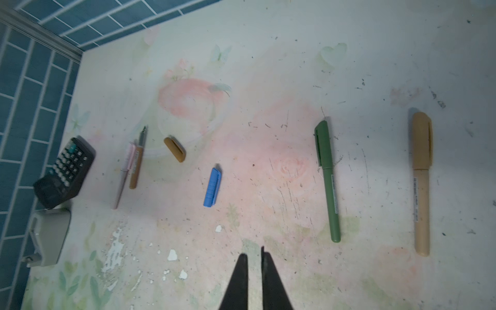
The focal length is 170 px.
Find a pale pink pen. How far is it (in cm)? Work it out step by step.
Pixel: (131, 147)
Edge pixels: (116, 197), (133, 143)
Span in pixels = √((133 − 116)² + (197 − 143)²) = 57 px
True span ≈ 11.4 cm
Depth = focal length × true span / span in pixels = 170 × 11.4 / 57 = 34.0 cm
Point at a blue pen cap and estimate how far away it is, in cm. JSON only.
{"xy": [214, 182], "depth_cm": 27.5}
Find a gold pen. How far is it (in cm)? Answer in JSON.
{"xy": [421, 122], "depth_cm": 18.7}
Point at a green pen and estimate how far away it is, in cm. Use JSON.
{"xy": [323, 141], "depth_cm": 22.1}
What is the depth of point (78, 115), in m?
0.494
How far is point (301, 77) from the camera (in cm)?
25.8
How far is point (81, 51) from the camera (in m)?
0.560
